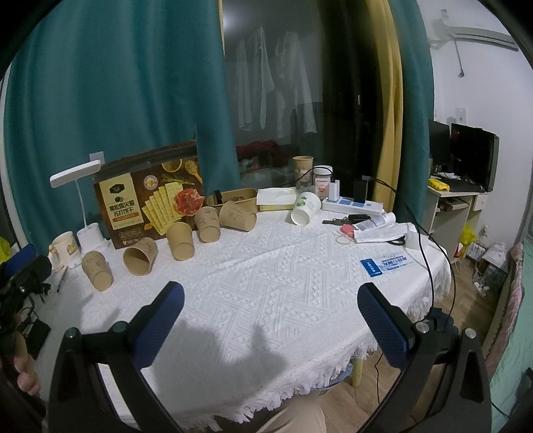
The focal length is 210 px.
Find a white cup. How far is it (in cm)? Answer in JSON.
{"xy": [305, 208], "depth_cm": 56.6}
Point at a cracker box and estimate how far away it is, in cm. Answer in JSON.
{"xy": [147, 203], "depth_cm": 52.2}
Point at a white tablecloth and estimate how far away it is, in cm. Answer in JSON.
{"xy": [266, 283], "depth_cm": 39.3}
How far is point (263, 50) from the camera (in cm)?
96.5
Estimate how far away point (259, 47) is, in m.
0.921
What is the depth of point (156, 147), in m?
0.594
